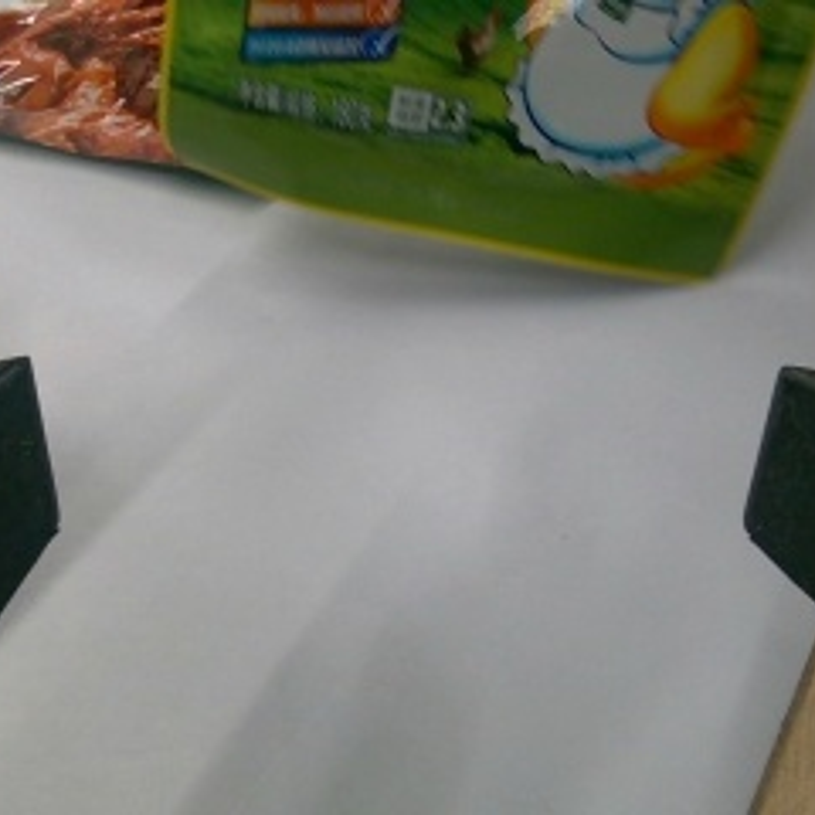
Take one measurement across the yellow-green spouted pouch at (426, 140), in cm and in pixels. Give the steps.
Physical size ≈ 15.4 cm
Endpoints: (168, 140), (782, 140)
Size in pixels = 782 − 168 = 614 px
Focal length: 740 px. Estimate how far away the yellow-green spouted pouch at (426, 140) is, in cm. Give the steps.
Depth = focal length × physical size / size in pixels = 740 × 15.4 / 614 = 18.6 cm
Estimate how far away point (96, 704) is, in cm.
14.5
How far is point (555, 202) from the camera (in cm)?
18.9
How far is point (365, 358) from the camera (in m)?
0.193
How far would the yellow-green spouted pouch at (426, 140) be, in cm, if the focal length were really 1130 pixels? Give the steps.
Depth = focal length × physical size / size in pixels = 1130 × 15.4 / 614 = 28.3 cm
